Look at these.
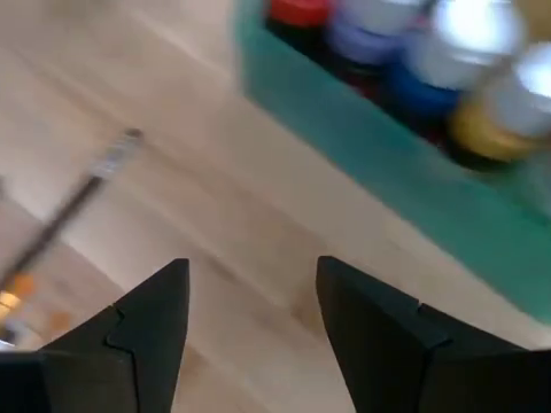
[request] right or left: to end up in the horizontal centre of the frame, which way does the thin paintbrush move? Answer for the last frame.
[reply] right
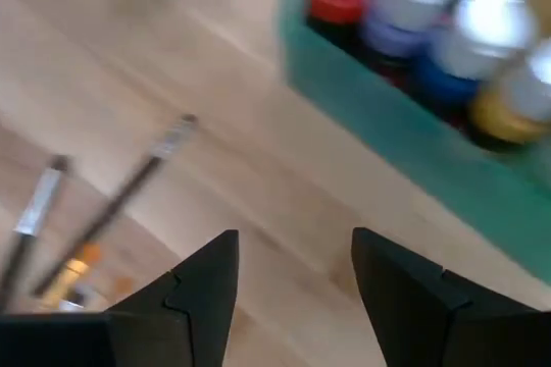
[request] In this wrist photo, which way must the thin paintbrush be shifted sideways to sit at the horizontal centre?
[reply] right
